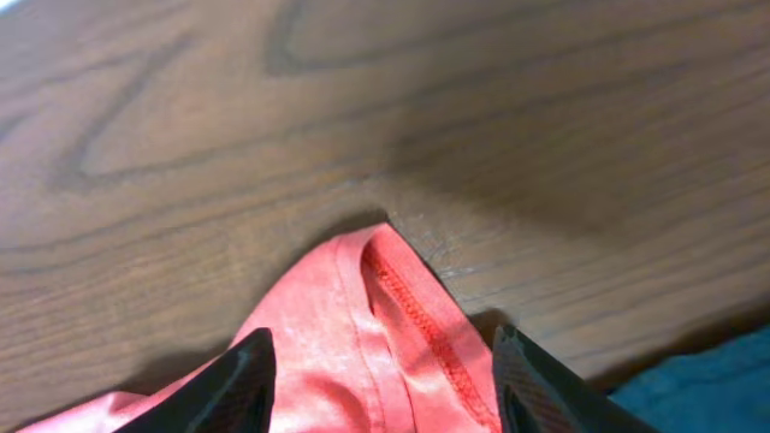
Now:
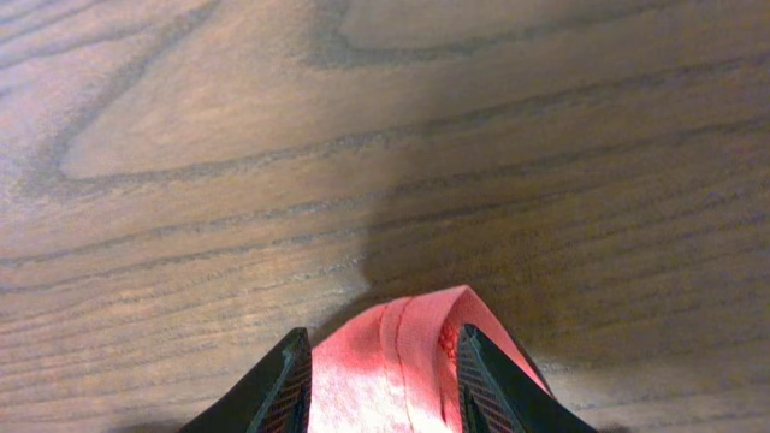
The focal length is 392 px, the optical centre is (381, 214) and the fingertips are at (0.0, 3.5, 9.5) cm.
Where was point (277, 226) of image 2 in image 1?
[250, 197]
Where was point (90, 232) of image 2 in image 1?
[106, 216]
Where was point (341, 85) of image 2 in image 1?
[289, 90]
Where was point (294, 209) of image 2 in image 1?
[262, 183]
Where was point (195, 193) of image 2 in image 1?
[187, 177]
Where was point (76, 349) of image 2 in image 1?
[104, 307]
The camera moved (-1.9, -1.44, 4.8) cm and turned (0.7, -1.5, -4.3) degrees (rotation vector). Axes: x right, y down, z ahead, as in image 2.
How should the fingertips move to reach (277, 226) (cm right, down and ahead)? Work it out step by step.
Same point in image 1: (250, 197)
Lens distortion: small
Corrected for the turn = (250, 197) rotated by (-0.7, 1.5, 4.3) degrees = (263, 193)
Disparity in y = 193 - 226 = -33 px
Pixels from centre = 193 - 214 = -21 px
Depth = (focal length · move down - pixels from centre · move ahead) / disparity = (392 · (-1.44) - (-21) · 4.8) / (-33) = (-564.48 - (-100.8)) / (-33) = -463.68 / (-33) = 14.1 cm
Right of the camera = (x - centre x) · depth / focal length = (277 - 381) · 14.1 / 392 = -3.7 cm
Down from the camera = (y - centre y) · depth / focal length = (226 - 214) · 14.1 / 392 = 0.4 cm
From the fingertips = (right, down, depth) - fingertips = (-3.7, 0.4, 14.1) - (0.0, 3.5, 9.5) = (-3.7, -3.1, 4.6) cm
Would the fingertips close on that exact spot? no
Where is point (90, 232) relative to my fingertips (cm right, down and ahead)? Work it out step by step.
Same point in image 1: (106, 216)
Lens distortion: small
Corrected for the turn = (106, 216) rotated by (-0.7, 1.5, 4.3) degrees = (122, 201)
Disparity in x = 122 - 90 = 32 px
Pixels from centre = 122 - 381 = -259 px
Depth = (focal length · move right - pixels from centre · move ahead) / disparity = (392 · (-1.9) - (-259) · 4.8) / 32 = (-744.8 - (-1243.2)) / 32 = 498.4 / 32 = 15.6 cm
Right of the camera = (x - centre x) · depth / focal length = (90 - 381) · 15.6 / 392 = -11.6 cm
Down from the camera = (y - centre y) · depth / focal length = (232 - 214) · 15.6 / 392 = 0.7 cm
From the fingertips = (right, down, depth) - fingertips = (-11.6, 0.7, 15.6) - (0.0, 3.5, 9.5) = (-11.6, -2.8, 6.1) cm
Would the fingertips close on that exact spot? no
